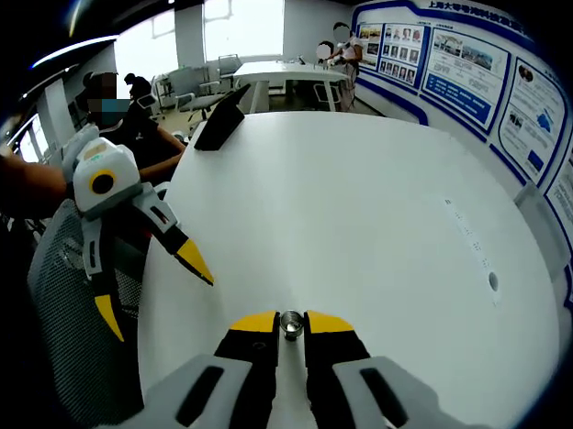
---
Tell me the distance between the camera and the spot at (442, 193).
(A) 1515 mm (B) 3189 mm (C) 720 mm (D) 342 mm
D
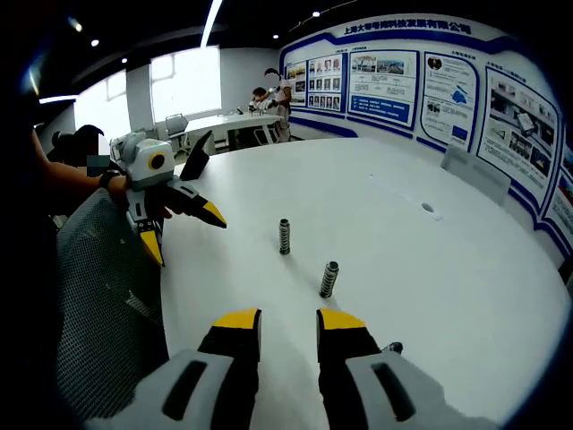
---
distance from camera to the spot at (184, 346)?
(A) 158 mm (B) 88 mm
A
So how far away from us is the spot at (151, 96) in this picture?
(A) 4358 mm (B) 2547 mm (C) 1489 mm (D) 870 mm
B
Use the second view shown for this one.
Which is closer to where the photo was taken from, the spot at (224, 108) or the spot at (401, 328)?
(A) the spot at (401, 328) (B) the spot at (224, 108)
A
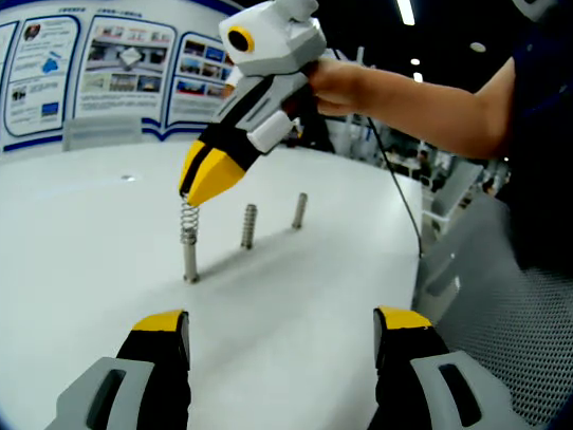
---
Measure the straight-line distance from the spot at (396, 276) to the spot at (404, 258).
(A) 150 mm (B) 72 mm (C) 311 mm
B
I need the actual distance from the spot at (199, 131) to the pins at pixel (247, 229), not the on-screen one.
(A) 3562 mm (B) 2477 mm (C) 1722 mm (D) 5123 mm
B
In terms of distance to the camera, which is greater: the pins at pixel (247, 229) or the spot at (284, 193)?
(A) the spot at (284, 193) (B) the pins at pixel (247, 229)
A
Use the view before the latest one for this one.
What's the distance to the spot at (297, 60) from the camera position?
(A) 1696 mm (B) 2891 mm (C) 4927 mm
B
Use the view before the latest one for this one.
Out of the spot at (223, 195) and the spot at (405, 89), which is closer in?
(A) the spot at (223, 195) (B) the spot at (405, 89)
A
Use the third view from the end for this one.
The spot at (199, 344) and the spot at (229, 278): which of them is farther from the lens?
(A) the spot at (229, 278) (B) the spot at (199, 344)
A
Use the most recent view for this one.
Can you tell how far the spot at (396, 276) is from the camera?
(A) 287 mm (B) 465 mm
A
